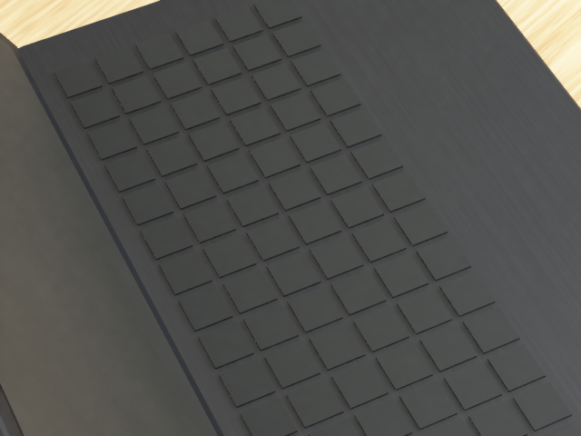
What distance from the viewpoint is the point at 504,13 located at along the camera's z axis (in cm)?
78.7

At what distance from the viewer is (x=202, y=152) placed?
0.735 metres

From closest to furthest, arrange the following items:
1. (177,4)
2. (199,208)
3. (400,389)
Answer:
(400,389), (199,208), (177,4)

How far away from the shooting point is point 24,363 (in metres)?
0.506

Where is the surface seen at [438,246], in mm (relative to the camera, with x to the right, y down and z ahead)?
(59, 11, 706)

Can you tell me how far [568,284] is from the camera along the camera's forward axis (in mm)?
696

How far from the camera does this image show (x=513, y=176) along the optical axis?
2.394 ft

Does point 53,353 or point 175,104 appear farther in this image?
point 175,104

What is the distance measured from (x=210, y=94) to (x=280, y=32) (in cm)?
4.6

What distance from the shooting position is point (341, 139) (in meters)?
0.741

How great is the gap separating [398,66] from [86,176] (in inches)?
5.69

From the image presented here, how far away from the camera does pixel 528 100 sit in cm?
75.6

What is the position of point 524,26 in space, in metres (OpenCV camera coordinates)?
(0.105, -0.086, 0.799)

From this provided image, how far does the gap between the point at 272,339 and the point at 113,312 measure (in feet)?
0.253

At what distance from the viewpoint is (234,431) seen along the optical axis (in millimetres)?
654

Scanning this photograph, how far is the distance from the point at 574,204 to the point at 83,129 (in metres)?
0.206

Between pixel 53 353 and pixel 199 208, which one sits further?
pixel 199 208

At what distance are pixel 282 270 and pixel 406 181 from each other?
0.068 m

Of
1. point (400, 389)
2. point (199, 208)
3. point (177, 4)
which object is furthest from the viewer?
point (177, 4)

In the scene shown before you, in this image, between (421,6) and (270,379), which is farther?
(421,6)

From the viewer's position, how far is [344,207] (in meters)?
0.718

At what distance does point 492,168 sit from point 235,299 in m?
0.125

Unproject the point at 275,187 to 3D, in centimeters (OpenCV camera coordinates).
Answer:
(-0.6, -1.2, 72.4)
